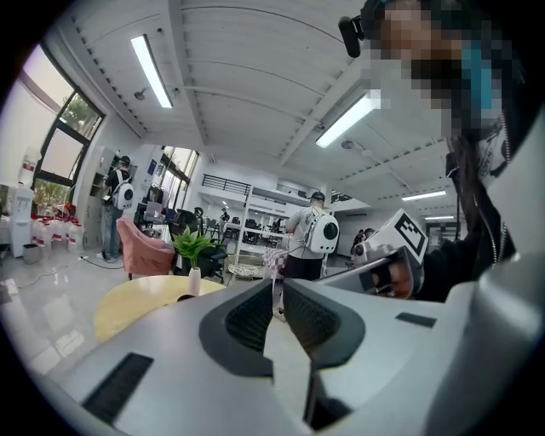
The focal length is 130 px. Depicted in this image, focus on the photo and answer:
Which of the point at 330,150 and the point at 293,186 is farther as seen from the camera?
the point at 293,186

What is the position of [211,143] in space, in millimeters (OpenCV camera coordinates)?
(-1510, -1784, 2657)

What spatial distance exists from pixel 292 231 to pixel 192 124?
2.92 metres

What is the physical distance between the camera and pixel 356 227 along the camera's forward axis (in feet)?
17.02

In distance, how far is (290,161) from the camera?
3158 millimetres

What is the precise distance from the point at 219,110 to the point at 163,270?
100.83 inches

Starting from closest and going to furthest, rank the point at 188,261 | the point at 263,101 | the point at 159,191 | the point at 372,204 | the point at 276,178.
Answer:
the point at 188,261 < the point at 263,101 < the point at 159,191 < the point at 372,204 < the point at 276,178

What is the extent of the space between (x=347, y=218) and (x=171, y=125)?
7.10 meters

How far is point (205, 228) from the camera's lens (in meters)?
3.61

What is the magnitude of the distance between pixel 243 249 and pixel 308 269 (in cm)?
131.3

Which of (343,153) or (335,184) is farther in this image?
(335,184)

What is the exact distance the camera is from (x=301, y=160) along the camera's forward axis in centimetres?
302.1

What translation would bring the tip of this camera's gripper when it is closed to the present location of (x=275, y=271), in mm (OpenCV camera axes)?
(3, 678, 1570)

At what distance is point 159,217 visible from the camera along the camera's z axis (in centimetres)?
315.7

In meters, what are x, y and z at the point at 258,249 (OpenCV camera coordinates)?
(-0.308, 0.612, 2.388)

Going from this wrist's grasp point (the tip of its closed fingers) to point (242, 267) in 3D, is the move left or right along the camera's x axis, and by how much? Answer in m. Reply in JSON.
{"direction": "left", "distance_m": 0.463}

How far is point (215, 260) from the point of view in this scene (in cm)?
149.5

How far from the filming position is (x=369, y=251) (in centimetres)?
16.7

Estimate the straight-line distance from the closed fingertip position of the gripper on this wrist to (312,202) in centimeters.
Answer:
161.5

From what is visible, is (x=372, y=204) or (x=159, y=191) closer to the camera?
(x=159, y=191)

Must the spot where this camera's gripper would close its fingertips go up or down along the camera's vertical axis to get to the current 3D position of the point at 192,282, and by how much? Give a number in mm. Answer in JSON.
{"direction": "down", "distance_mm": 220}

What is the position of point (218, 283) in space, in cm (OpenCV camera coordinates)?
(-31.5, 37.2, 64.2)

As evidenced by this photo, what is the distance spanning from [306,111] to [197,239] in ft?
7.26

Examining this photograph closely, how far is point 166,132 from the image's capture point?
2.26m

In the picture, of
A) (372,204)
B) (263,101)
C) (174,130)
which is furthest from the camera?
(372,204)

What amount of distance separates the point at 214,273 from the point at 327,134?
96.20 inches

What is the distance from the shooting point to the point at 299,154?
2.79m
